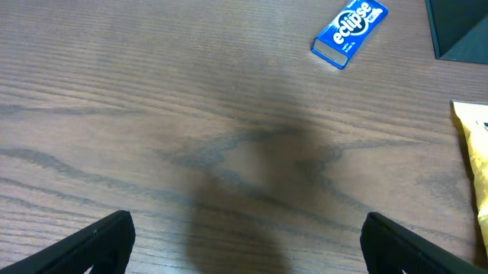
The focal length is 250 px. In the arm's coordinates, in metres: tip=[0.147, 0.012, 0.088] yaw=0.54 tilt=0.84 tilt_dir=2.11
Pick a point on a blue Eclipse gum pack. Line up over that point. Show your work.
Blue Eclipse gum pack: pixel (336, 44)
Where the gripper would land: (244, 230)
Error right in the image ≈ 0.082 m
Error up in the image ≈ 0.161 m
Image right, in the arm's axes = (cos(yaw), sin(yaw)) = (cos(0.54), sin(0.54)) = (0.858, 0.514)
Image up, in the arm's axes = (-sin(yaw), cos(yaw)) = (-0.514, 0.858)
Move = error right × image right + error up × image up = 0.082 × (0.858, 0.514) + 0.161 × (-0.514, 0.858) = (-0.012, 0.180) m
Goal = tip + move = (0.147, 0.012) + (-0.012, 0.180) = (0.135, 0.192) m
Distance to move = √((-0.012)² + 0.180²) = 0.180 m
Lined up already (within 0.02 m)? 0.180 ≥ 0.02, so no
